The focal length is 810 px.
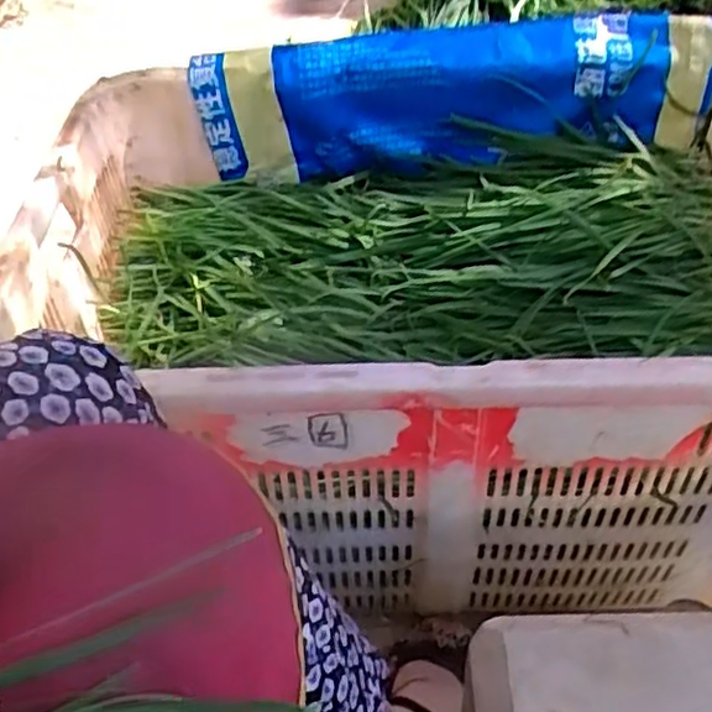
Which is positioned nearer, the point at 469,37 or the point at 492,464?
the point at 492,464

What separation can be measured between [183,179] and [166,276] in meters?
0.164

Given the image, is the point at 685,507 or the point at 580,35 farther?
the point at 580,35

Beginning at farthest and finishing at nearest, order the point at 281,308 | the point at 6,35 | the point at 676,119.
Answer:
the point at 6,35 > the point at 676,119 > the point at 281,308

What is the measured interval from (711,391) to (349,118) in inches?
19.58

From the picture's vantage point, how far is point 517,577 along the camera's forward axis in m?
0.716

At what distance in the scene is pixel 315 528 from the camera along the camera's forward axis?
0.649m

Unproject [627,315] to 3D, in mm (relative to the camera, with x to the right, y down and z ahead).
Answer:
(243, -36, 731)

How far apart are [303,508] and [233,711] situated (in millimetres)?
357

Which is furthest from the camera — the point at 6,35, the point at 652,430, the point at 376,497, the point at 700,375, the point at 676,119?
the point at 6,35

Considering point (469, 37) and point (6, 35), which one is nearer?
point (469, 37)

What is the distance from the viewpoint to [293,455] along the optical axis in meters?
0.586

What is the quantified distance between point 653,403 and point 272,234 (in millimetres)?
417

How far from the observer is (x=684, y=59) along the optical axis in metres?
0.816

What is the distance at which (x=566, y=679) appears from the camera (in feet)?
1.442

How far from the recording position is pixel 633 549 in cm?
67.7

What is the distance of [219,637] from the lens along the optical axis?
297mm

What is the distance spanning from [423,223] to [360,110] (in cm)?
14.8

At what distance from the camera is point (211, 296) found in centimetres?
76.6

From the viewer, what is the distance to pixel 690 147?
0.867 metres

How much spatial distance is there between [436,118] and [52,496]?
643 mm

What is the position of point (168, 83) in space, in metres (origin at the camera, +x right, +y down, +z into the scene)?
(-0.190, -0.277, 0.831)

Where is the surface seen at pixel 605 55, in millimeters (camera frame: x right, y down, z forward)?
(252, -304, 830)
